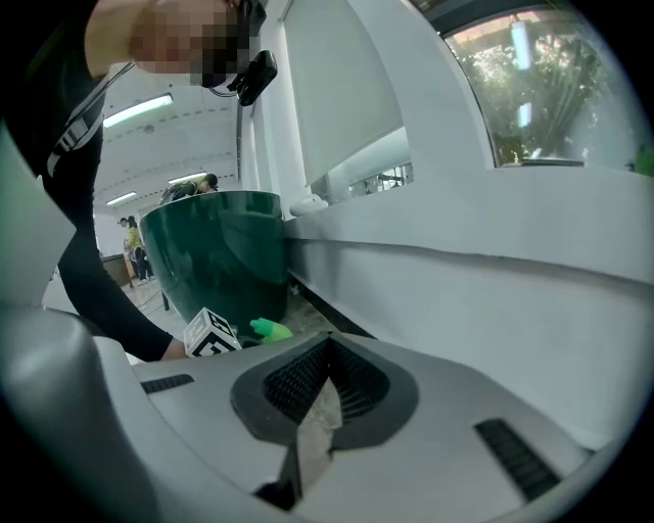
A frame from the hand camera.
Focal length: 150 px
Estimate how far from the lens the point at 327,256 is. The point at 327,256 appears at a camera distance of 49.2 centimeters.
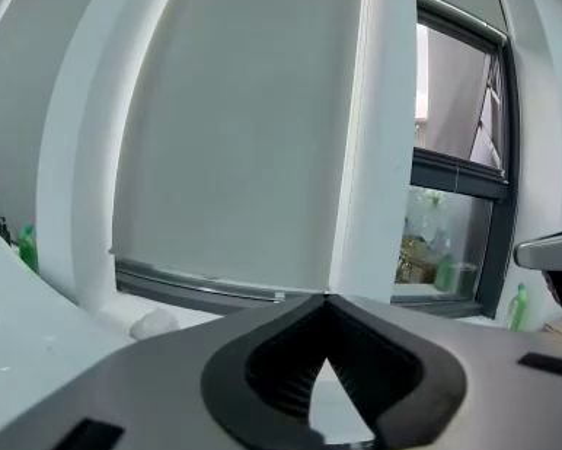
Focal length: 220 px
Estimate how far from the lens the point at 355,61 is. The point at 355,61 appears at a camera distance of 54.8 centimeters.
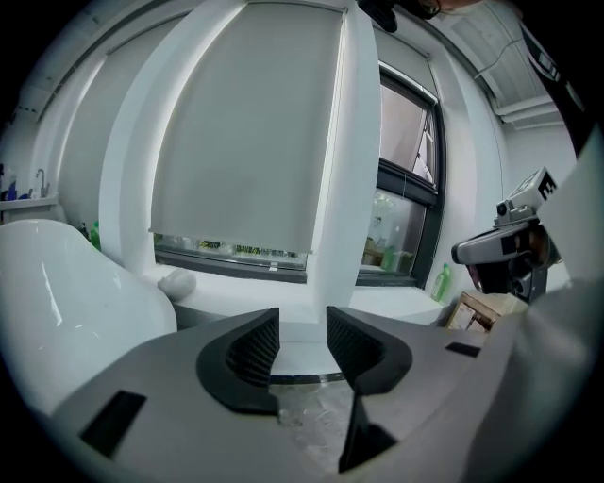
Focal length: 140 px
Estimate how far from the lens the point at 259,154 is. The point at 259,154 appears at a camera distance of 47.8 centimeters.
